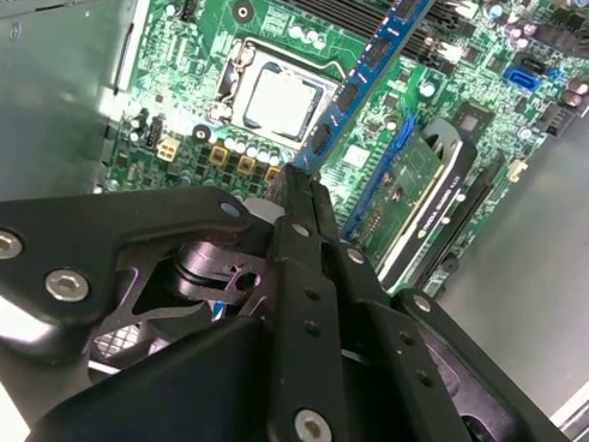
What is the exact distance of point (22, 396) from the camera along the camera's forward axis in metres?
0.06

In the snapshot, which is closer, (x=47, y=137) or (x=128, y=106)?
(x=47, y=137)

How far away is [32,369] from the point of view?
67 mm

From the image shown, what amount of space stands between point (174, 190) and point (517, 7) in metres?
0.23

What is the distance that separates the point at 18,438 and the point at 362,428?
2.03 inches

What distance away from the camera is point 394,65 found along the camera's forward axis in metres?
0.27

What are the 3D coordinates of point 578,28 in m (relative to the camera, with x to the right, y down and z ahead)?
(0.151, -0.102, 0.262)

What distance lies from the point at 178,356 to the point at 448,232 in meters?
0.27

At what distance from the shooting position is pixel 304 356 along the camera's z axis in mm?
78

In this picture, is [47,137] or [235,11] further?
[235,11]

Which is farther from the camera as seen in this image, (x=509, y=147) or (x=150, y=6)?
(x=509, y=147)

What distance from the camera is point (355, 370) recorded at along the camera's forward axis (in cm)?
9.1

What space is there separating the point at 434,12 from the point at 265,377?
0.24 metres

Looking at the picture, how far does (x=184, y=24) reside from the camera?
261mm

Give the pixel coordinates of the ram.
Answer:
(367, 65)

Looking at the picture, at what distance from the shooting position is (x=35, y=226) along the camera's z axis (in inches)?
3.04

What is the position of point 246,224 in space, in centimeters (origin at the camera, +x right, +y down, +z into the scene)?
(-1.2, 0.1, 11.6)

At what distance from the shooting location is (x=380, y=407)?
8.4 cm
